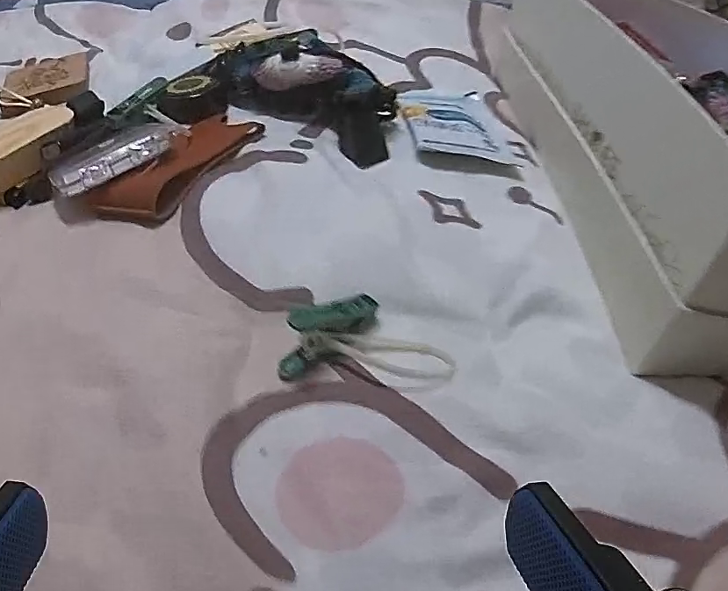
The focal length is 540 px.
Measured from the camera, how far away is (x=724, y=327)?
0.704 feet

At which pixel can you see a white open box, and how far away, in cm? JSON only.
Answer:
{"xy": [714, 184], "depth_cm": 18.5}

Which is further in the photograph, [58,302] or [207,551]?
[58,302]

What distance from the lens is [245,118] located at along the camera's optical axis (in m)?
0.33

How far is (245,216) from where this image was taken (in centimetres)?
26.9

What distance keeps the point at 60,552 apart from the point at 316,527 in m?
0.09

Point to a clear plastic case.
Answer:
[118, 158]

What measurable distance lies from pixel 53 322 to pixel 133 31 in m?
0.35

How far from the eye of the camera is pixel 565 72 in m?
0.31

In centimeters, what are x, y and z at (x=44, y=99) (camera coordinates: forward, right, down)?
(34.1, -23.6, -15.5)

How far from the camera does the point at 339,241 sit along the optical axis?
265mm

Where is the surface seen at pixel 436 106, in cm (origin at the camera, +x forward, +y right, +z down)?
(35.4, 5.2, -12.9)

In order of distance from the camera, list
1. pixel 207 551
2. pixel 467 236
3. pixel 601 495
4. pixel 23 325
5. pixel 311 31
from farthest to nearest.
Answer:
pixel 311 31 → pixel 467 236 → pixel 23 325 → pixel 601 495 → pixel 207 551

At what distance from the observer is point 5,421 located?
177 millimetres

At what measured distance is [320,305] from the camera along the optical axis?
23.9 centimetres

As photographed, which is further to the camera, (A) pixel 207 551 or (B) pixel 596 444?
(B) pixel 596 444

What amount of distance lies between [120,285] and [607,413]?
0.23m

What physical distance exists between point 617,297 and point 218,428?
0.662 feet

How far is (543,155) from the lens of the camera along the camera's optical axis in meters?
0.35
